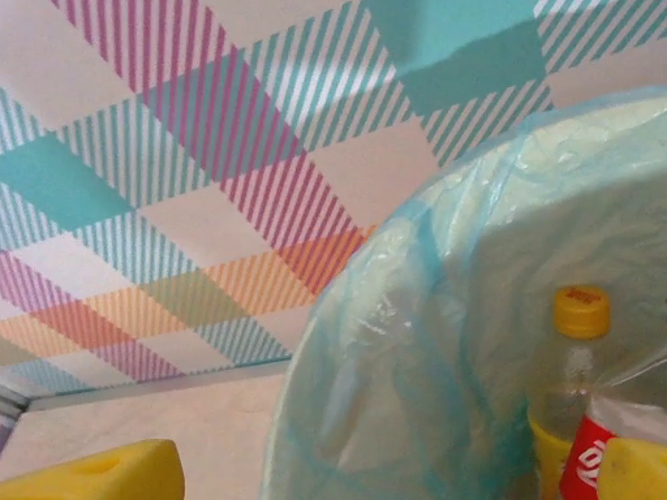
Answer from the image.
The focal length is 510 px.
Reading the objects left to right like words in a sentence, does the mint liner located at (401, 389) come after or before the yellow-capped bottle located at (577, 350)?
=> before
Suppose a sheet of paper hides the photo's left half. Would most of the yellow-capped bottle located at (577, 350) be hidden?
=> no
